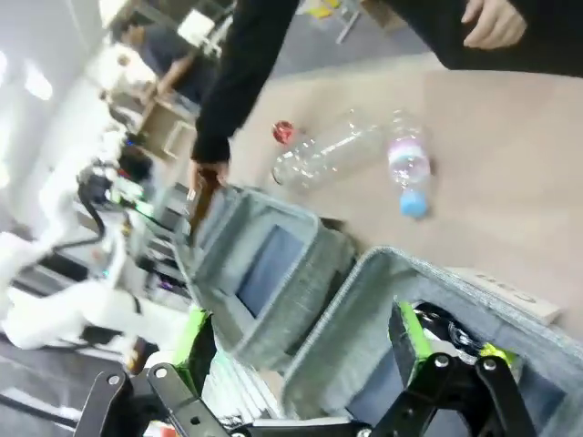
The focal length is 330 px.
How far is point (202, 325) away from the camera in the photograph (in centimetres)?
13.2

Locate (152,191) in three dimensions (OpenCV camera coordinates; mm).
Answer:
(-1103, -265, 2444)

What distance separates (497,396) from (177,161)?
7.719 ft

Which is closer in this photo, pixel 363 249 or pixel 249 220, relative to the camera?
pixel 363 249

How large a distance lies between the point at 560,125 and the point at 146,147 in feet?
8.077

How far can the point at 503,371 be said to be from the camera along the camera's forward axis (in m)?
0.089

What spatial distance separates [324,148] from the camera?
2.062ft

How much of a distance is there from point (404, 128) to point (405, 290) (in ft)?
0.736

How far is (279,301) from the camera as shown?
1.292 ft

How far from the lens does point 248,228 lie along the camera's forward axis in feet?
2.154

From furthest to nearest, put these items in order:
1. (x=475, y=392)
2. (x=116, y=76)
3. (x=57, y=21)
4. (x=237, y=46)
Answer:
1. (x=116, y=76)
2. (x=57, y=21)
3. (x=237, y=46)
4. (x=475, y=392)

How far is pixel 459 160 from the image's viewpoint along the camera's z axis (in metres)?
0.389

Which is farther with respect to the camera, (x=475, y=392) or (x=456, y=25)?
(x=456, y=25)

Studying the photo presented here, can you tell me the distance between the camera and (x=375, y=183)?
1.626 ft

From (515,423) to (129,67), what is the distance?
5395 mm

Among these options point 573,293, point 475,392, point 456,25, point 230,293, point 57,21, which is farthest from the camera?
point 57,21

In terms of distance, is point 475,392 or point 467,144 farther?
point 467,144

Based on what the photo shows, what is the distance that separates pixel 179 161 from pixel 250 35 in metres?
1.793

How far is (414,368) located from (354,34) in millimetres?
3567

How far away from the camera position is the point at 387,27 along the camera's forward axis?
256.7 centimetres

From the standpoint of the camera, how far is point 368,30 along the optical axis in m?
2.803

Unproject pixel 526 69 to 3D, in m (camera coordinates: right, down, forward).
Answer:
(0.339, -0.225, 0.353)

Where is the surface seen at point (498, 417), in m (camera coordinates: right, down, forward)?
(0.061, 0.057, 0.072)
